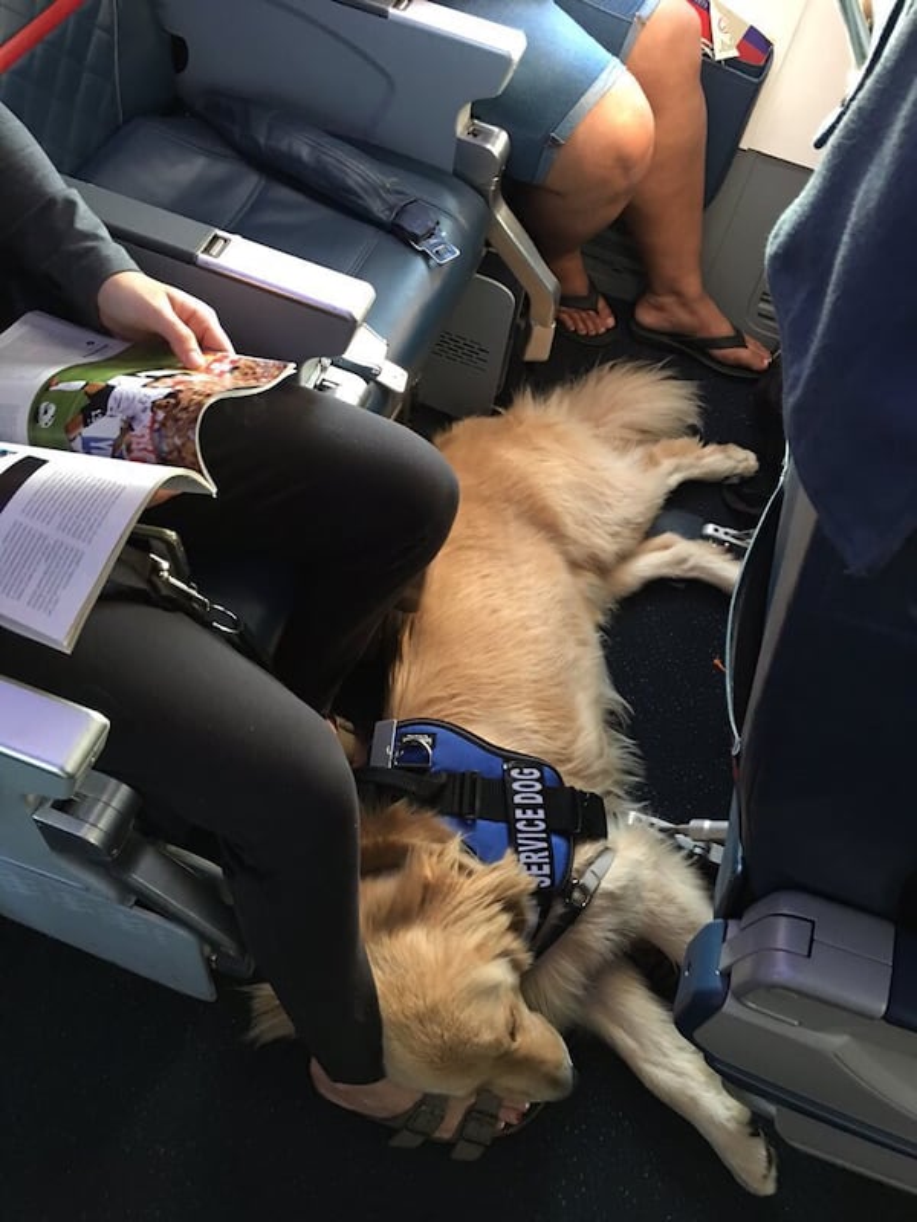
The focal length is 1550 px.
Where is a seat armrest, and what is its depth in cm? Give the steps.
Position in the image: (240, 280)
Opposite edges: (69, 182), (353, 335)
Size in the image = sqrt((353 - 69)^2 + (335 - 182)^2) = 323 px
Physical size ≈ 31.1 cm
Depth = focal length * physical size / size in the image = 1550 * 31.1 / 323 = 149.2 cm
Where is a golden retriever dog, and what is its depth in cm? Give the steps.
Position in the image: (569, 718)
Opposite edges: (526, 1097), (575, 382)
Size in the image = sqrt((575 - 526)^2 + (1097 - 382)^2) = 717 px
Physical size ≈ 74.8 cm
Depth = focal length * physical size / size in the image = 1550 * 74.8 / 717 = 161.7 cm
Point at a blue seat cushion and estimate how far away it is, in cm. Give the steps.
Position in the image: (303, 220)
Opposite edges: (104, 144), (465, 281)
Size in the image = sqrt((465 - 104)^2 + (281 - 144)^2) = 386 px
Physical size ≈ 42.1 cm
Depth = focal length * physical size / size in the image = 1550 * 42.1 / 386 = 169.1 cm
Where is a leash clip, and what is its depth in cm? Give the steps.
Position in the image: (191, 598)
Opposite edges: (150, 562), (239, 633)
Size in the image = sqrt((239 - 150)^2 + (633 - 562)^2) = 114 px
Physical size ≈ 9.2 cm
Depth = focal length * physical size / size in the image = 1550 * 9.2 / 114 = 125.1 cm
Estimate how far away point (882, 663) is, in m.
1.02
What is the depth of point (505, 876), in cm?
142.4
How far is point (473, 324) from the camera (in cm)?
194.3
